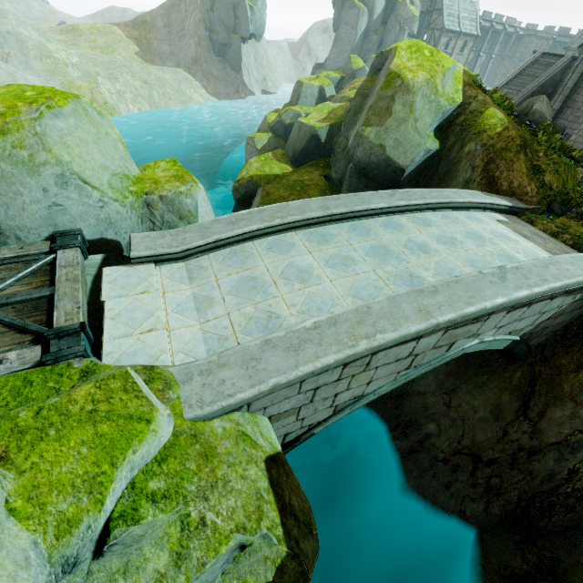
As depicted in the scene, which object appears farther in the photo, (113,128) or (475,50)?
(475,50)

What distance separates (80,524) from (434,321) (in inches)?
169

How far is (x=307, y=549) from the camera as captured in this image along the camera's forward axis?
335 cm

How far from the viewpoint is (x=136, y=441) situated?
2621 millimetres

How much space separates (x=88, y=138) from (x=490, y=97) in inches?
514

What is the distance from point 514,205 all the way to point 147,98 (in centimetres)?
4707

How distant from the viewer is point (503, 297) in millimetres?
4594

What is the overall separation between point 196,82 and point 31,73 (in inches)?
894

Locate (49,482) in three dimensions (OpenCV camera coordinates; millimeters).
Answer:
(-1849, 1459, 2229)

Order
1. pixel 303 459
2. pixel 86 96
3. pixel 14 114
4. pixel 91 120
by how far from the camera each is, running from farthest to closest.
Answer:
pixel 86 96 > pixel 303 459 > pixel 91 120 > pixel 14 114

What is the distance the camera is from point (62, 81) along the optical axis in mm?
32812

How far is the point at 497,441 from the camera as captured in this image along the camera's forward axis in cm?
904

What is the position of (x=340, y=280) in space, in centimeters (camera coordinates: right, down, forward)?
(85, -20, 511)

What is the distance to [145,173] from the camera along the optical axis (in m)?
6.75

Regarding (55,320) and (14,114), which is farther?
(14,114)

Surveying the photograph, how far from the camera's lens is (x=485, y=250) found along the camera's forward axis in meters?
6.30

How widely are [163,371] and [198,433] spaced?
840 millimetres

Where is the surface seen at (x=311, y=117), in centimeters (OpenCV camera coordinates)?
(141, -1246, 2094)

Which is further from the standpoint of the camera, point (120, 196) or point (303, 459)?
point (303, 459)

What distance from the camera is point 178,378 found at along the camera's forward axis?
11.5ft

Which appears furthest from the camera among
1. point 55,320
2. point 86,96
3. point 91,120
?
point 86,96

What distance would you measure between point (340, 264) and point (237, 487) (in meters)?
3.78

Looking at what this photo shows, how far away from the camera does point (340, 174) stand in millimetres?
13711
